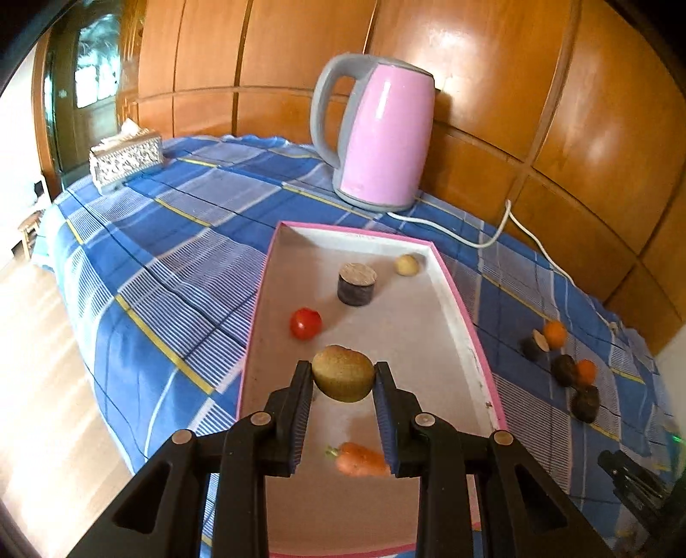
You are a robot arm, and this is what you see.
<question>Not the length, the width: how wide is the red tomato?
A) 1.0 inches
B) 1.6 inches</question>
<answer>A) 1.0 inches</answer>
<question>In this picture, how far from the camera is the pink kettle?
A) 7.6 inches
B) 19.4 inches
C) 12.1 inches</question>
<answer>C) 12.1 inches</answer>
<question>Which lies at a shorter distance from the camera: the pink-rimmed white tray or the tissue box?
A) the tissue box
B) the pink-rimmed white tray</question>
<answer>B) the pink-rimmed white tray</answer>
